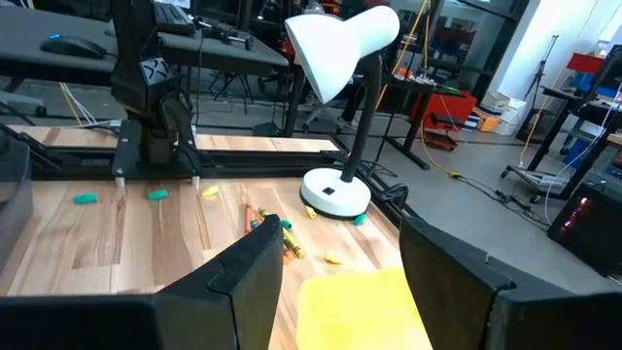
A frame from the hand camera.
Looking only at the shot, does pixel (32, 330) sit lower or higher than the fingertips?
lower
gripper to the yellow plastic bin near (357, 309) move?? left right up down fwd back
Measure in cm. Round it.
right 3; down 21; forward 18
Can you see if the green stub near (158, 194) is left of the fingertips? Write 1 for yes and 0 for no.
1
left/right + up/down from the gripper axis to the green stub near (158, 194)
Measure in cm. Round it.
left 24; down 14
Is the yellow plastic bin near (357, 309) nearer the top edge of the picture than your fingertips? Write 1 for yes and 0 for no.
0
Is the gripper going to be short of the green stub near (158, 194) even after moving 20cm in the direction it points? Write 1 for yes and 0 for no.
1
